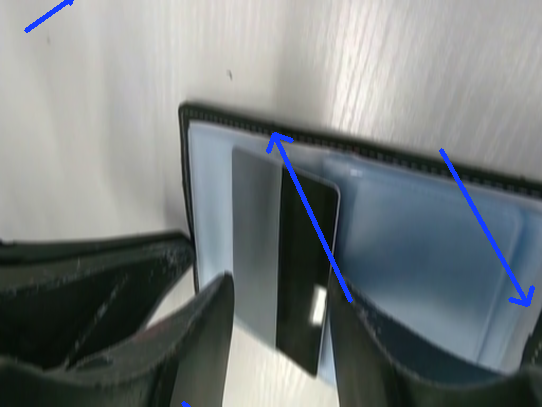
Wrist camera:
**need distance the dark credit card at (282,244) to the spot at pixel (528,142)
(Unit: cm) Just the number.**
9.2

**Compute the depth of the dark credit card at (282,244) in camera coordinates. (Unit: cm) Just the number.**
16.4

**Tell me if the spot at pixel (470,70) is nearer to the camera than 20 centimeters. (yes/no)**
yes

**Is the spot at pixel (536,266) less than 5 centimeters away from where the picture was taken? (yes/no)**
no

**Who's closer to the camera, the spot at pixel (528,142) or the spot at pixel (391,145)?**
spot at pixel (528,142)

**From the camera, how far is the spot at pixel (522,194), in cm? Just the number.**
10.8

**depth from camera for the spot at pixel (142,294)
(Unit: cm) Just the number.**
19.6

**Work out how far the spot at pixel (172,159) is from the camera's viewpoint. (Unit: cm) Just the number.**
20.6

